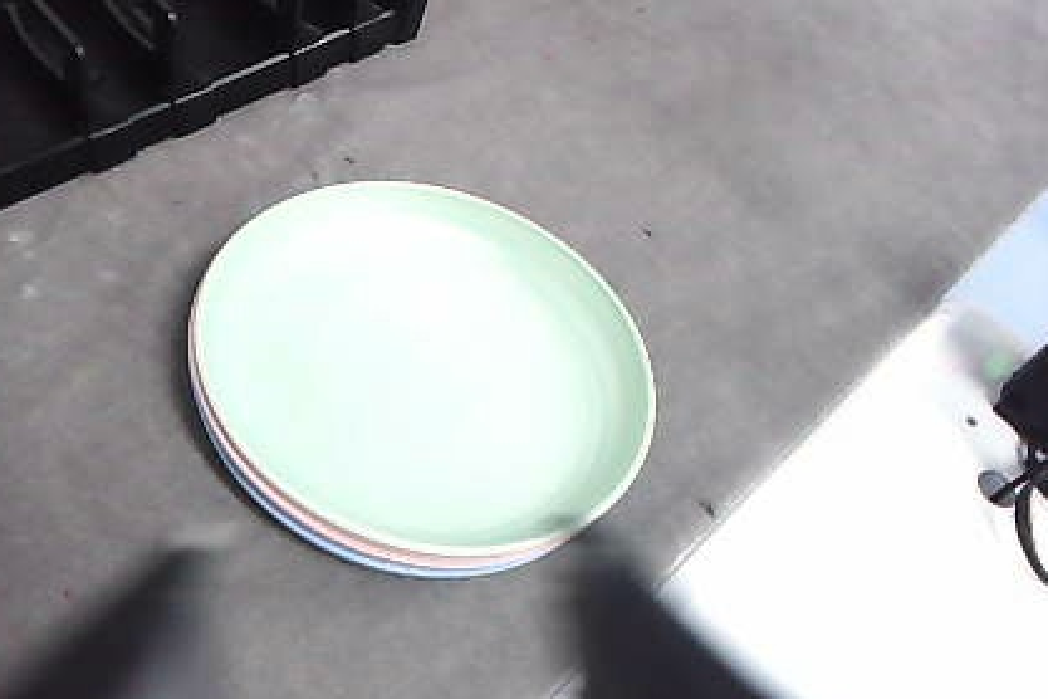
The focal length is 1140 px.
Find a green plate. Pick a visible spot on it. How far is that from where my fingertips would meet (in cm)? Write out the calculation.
Where the fingertips would meet: pixel (398, 556), depth ≈ 12.3 cm
Green plate: pixel (423, 368), depth ≈ 52.3 cm
Ahead = object depth − fingertip depth = 52.3 − 12.3 = 40.0 cm
Right of the fingertips ≈ 1.5 cm
Down from the fingertips ≈ 1.0 cm
Distance = √(ahead² + right² + down²) = √(40.0² + 1.5² + 1.0²) = 40.0 cm
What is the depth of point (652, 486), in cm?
52.1
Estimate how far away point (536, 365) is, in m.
0.537
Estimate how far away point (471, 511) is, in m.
0.483
